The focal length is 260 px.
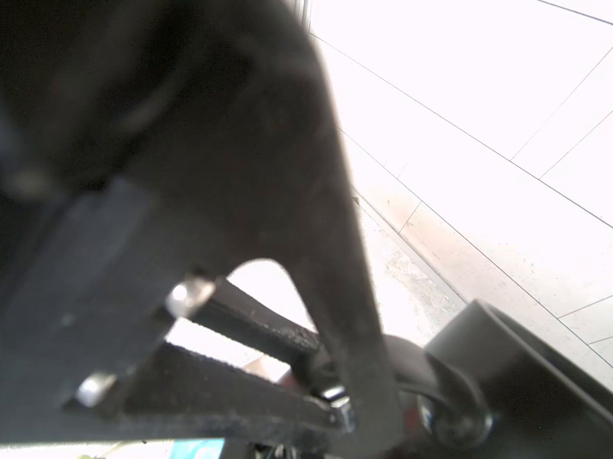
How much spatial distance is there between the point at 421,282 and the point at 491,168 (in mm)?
192

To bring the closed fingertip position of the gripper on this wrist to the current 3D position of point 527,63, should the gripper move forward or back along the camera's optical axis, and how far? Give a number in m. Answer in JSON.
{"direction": "forward", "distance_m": 0.250}

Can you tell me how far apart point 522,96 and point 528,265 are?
0.678ft

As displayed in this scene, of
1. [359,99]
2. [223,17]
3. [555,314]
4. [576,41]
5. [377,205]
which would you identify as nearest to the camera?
[223,17]

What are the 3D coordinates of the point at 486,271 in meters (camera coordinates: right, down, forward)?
(0.282, 0.065, 0.451)

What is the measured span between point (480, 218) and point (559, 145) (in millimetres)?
120

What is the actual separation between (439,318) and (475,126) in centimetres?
27.1

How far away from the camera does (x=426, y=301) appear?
0.459 m

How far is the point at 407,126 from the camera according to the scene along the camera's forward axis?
478 mm

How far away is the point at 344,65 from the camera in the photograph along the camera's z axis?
21.18 inches

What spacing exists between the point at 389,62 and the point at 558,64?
21.3cm

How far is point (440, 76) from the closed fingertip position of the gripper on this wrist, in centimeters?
46.0

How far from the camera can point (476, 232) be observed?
44.5 cm

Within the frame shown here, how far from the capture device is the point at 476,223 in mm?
441

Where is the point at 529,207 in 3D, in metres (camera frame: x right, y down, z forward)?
(0.284, -0.024, 0.382)

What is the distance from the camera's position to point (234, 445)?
5.9cm

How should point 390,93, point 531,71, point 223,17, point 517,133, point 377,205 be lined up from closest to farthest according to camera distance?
point 223,17
point 531,71
point 517,133
point 390,93
point 377,205

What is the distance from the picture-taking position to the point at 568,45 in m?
0.313

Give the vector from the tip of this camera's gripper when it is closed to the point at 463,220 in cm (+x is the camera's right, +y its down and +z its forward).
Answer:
(26.1, -6.8, 36.5)

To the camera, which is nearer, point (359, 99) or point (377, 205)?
point (359, 99)

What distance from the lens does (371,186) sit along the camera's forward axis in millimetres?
587

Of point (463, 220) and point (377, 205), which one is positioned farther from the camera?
point (377, 205)

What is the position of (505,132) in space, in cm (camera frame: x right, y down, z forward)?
(24.8, -11.3, 37.5)

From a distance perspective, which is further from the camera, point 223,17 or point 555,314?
point 555,314

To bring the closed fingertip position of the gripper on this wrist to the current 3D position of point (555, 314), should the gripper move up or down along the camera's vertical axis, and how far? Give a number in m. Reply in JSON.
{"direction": "down", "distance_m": 0.054}

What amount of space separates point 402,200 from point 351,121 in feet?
0.616

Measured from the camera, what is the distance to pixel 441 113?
0.429 meters
